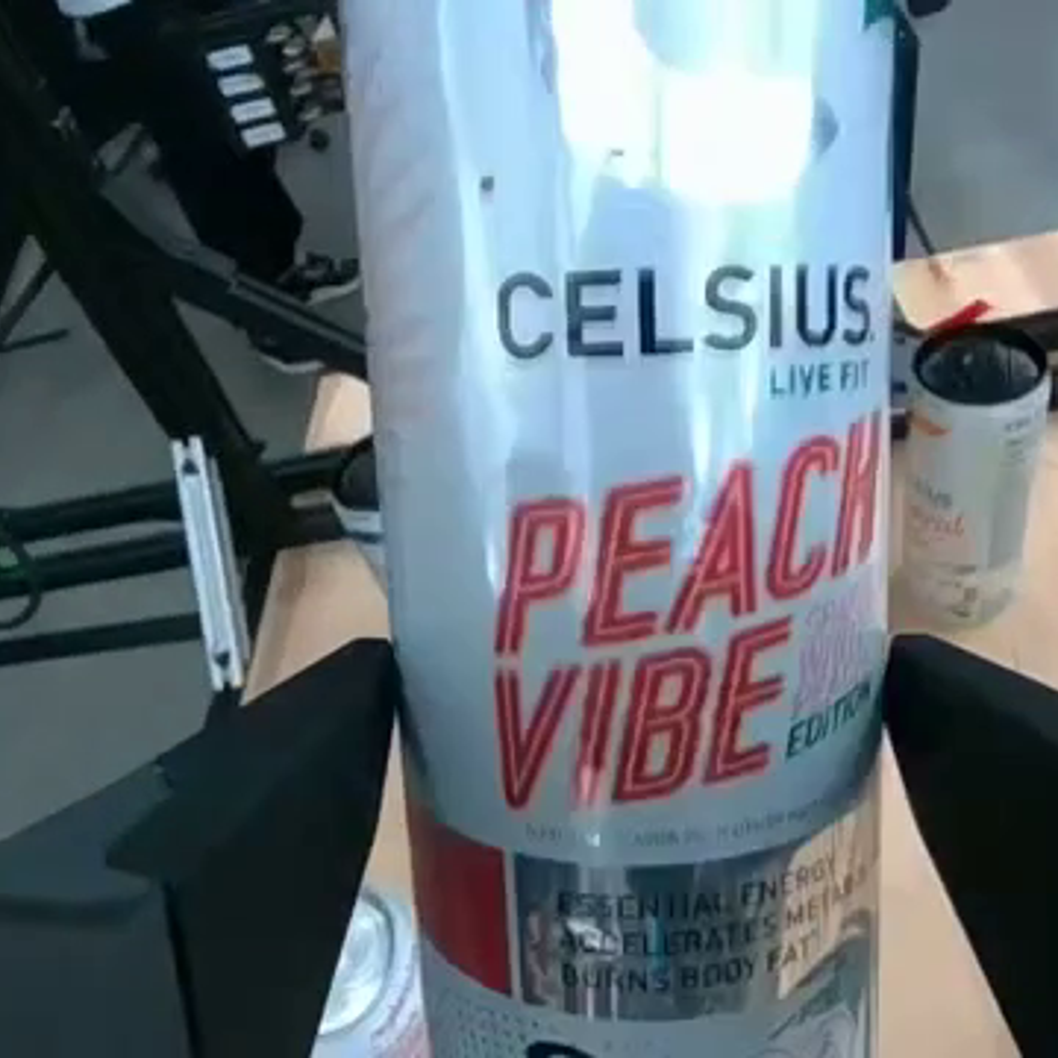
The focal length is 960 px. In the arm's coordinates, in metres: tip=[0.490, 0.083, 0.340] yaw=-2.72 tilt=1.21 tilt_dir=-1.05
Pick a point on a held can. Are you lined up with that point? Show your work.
Held can: pixel (650, 559)
Going straight down, the gripper lands at: (663, 687)
Gap right in the picture ≈ 0.003 m
Gap up in the picture ≈ -0.007 m (as if seen from straight overhead; perspective puts the point's pixel above the landing spot)
Picture right, in the arm's axes = (cos(yaw), sin(yaw)) = (cos(-2.72), sin(-2.72)) = (-0.912, -0.409)
Picture up, in the arm's axes = (-sin(yaw), cos(yaw)) = (0.409, -0.912)
Move = gap right * picture right + gap up * picture up = 0.003 * (-0.912, -0.409) + (-0.007) * (0.409, -0.912) = (-0.006, 0.005) m
Target = tip + move = (0.490, 0.083) + (-0.006, 0.005) = (0.484, 0.088) m
Length of the move = sqrt((-0.006)^2 + 0.005^2) = 0.008 m
Lined up (within 0.02 m)? 0.008 < 0.02, so yes
